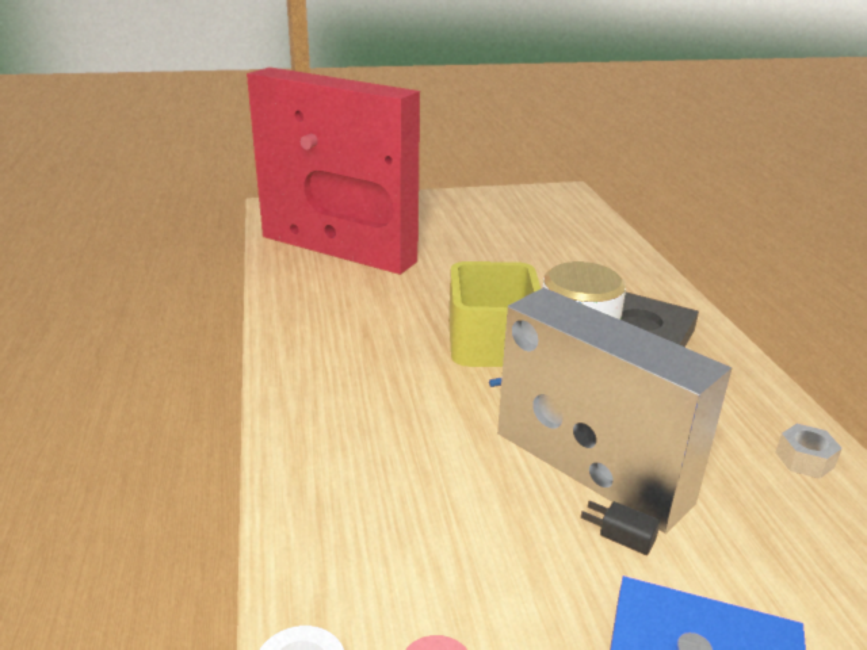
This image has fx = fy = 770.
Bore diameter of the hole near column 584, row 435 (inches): 0.8 in
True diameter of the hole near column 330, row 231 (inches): 0.7 in
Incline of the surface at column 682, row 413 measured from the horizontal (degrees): 90°
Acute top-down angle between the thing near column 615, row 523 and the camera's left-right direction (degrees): 32°
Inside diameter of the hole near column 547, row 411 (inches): 1.1 in
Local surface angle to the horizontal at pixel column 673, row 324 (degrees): 0°
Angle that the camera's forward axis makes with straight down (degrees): 59°
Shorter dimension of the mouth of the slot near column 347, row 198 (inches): 2.1 in
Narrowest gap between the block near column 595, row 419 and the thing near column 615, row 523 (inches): 0.3 in
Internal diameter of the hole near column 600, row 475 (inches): 0.8 in
